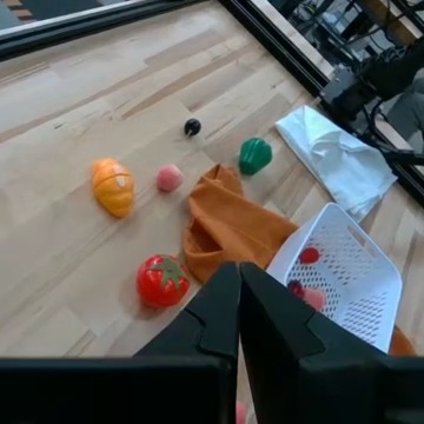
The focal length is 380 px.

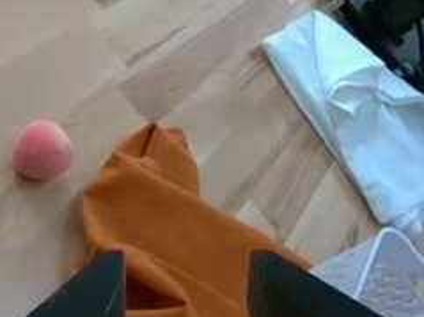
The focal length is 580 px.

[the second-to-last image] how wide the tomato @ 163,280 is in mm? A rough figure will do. 49 mm
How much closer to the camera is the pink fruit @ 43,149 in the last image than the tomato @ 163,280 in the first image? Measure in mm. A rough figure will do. 56 mm
